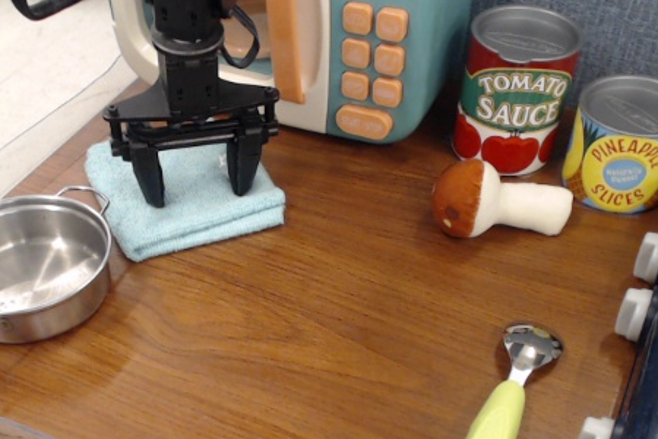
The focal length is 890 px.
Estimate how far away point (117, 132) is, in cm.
51.8
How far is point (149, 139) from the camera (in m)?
0.523
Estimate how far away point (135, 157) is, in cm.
52.1
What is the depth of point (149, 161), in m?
0.526
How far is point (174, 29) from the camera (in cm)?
47.2
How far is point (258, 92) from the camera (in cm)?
52.8
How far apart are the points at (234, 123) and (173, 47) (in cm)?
7.3
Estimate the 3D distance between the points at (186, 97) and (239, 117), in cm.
4.7
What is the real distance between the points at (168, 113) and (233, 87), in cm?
4.5
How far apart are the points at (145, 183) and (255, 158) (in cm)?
6.8
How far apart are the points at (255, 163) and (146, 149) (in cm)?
6.8
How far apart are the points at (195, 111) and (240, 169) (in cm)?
5.1
